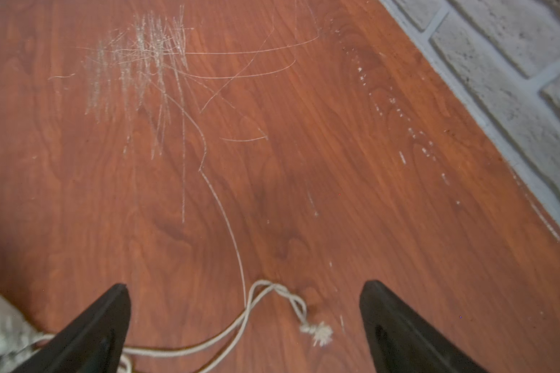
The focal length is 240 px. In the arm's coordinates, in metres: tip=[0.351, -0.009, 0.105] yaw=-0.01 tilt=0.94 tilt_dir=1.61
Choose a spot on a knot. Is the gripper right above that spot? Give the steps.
Knot: pixel (321, 331)
Spot straight below the gripper: (255, 295)
Offset right in the picture ≈ 0.045 m
Offset up in the picture ≈ -0.021 m
Picture right, in the arm's axes = (cos(yaw), sin(yaw)) = (cos(-0.01), sin(-0.01)) = (1.000, -0.010)
Picture up, in the arm's axes = (-sin(yaw), cos(yaw)) = (0.010, 1.000)
Move = offset right · picture right + offset up · picture up = 0.045 · (1.000, -0.010) + (-0.021) · (0.010, 1.000) = (0.045, -0.021) m
New position = tip + move = (0.351, -0.009) + (0.045, -0.021) = (0.396, -0.030) m
Distance to move = √(0.045² + (-0.021)²) = 0.050 m
Lined up (within 0.02 m)? 0.050 ≥ 0.02, so no
